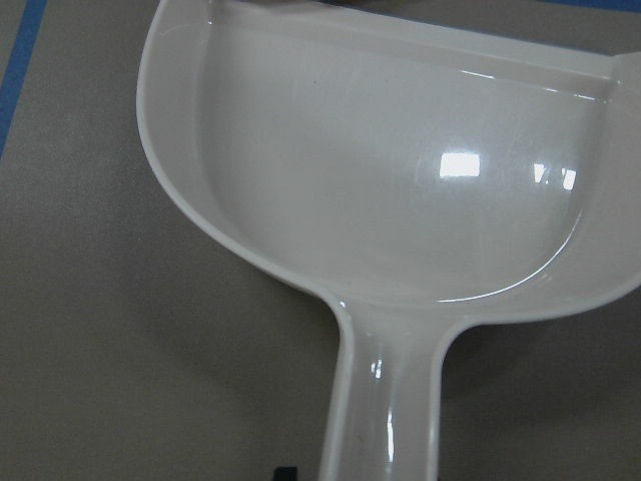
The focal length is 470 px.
Along the viewing direction, how far away is pixel <101, 76>, in inches? Just the number.
9.1
I want to know how far pixel <412, 198> is from the camera. Give it in inches. Just the number.
8.6
Distance of pixel <81, 93> from the lens, in inches? Just the number.
9.0
